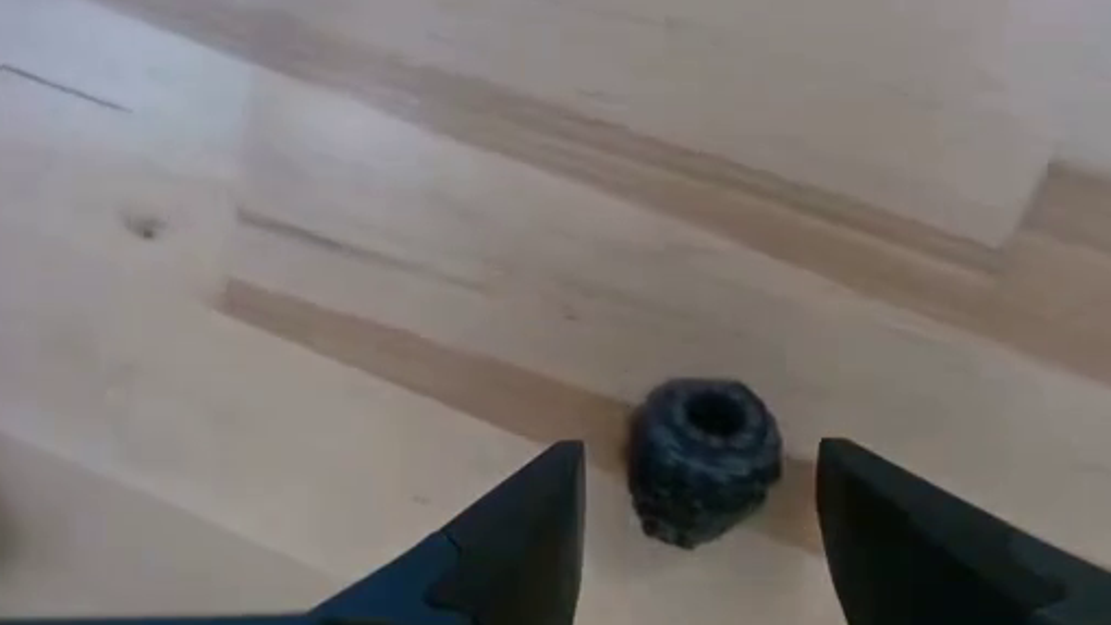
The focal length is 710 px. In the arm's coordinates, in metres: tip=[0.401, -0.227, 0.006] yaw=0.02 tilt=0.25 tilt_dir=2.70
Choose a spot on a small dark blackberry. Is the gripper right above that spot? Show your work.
Small dark blackberry: pixel (704, 436)
Where the gripper would land: (709, 469)
Offset right in the image ≈ 0.000 m
Offset up in the image ≈ 0.007 m
Image right, in the arm's axes = (cos(yaw), sin(yaw)) = (cos(0.02), sin(0.02)) = (1.000, 0.020)
Image up, in the arm's axes = (-sin(yaw), cos(yaw)) = (-0.020, 1.000)
Move = offset right × image right + offset up × image up = 0.000 × (1.000, 0.020) + 0.007 × (-0.020, 1.000) = (0.000, 0.007) m
Goal = tip + move = (0.401, -0.227) + (0.000, 0.007) = (0.401, -0.220) m
Distance to move = √(0.000² + 0.007²) = 0.007 m
Lined up (within 0.02 m)? 0.007 < 0.02, so yes
